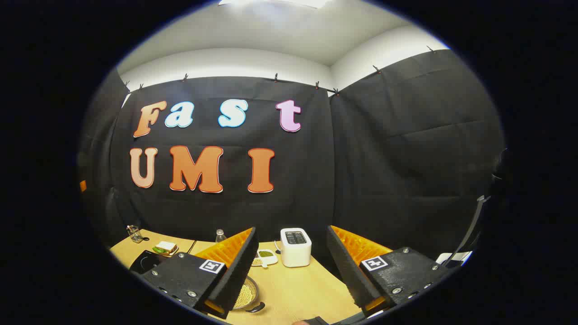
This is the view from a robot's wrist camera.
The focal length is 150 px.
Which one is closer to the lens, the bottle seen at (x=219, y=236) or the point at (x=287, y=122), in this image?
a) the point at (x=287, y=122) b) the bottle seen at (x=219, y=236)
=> b) the bottle seen at (x=219, y=236)
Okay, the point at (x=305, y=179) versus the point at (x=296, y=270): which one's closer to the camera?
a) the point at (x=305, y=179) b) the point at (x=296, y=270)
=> b) the point at (x=296, y=270)
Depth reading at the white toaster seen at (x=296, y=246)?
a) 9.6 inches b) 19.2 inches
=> b) 19.2 inches
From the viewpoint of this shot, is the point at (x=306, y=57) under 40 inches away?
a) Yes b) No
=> b) No
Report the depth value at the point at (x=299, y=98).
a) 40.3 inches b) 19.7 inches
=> a) 40.3 inches
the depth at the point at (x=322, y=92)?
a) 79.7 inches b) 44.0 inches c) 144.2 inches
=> b) 44.0 inches
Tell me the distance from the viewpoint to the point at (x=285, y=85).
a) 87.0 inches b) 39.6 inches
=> b) 39.6 inches
